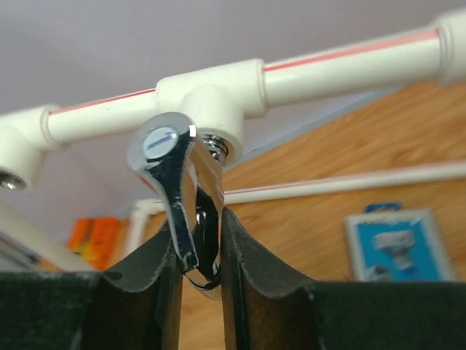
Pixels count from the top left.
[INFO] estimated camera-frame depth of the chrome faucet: 110 mm
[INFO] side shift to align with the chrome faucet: Left by 10 mm
